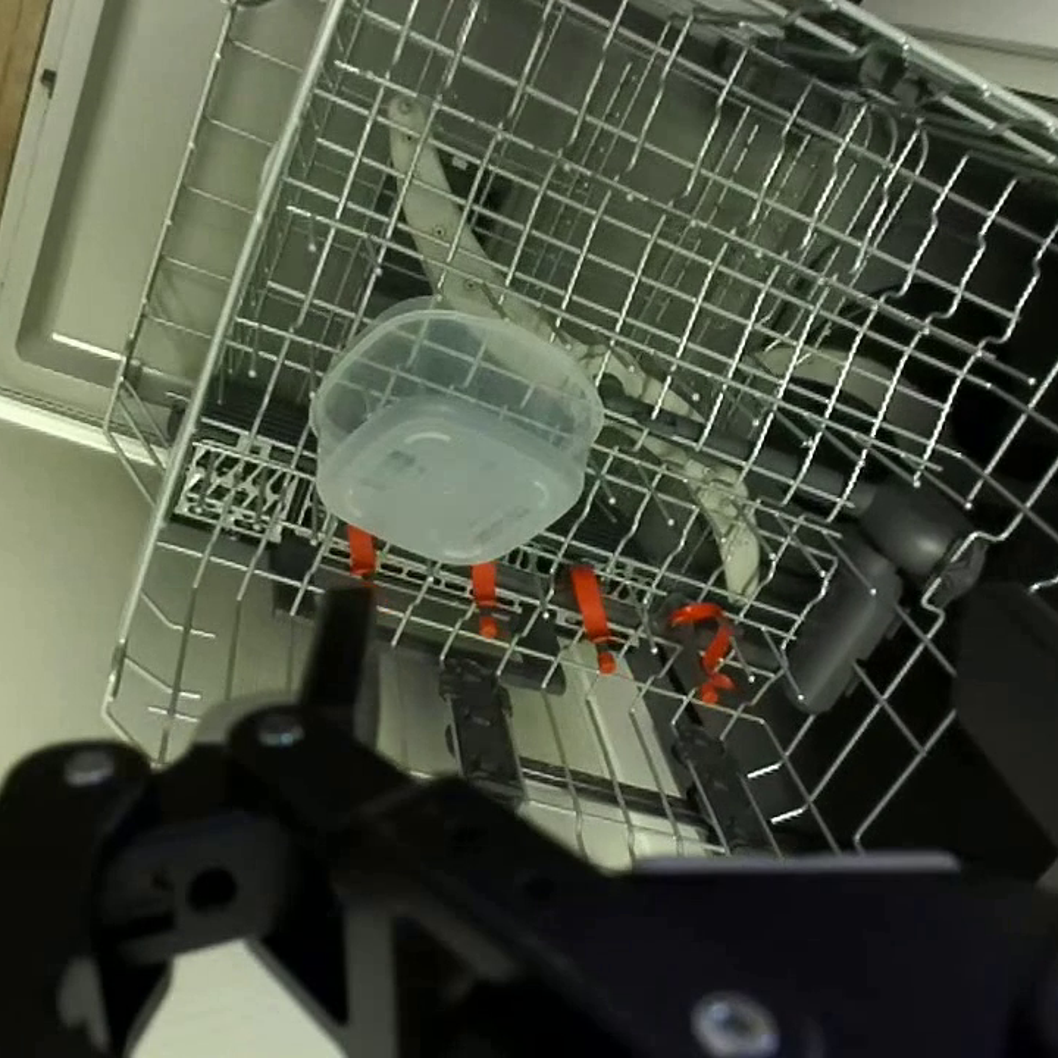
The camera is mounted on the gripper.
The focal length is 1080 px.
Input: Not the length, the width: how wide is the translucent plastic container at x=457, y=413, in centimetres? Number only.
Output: 18.0
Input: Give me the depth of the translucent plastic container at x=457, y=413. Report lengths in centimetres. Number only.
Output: 59.7
